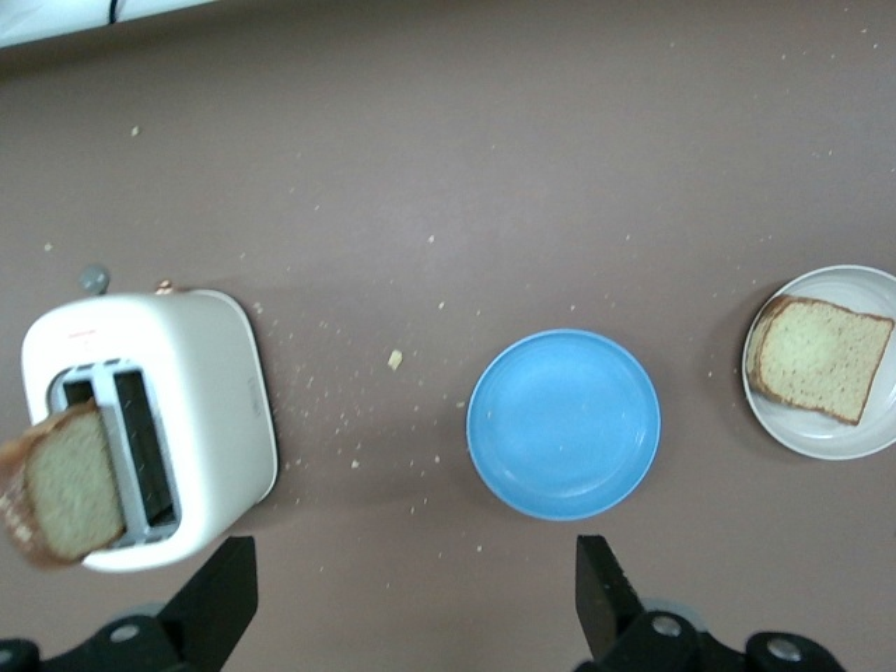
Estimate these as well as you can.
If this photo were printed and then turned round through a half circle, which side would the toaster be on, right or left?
right
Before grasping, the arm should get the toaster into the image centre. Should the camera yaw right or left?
left
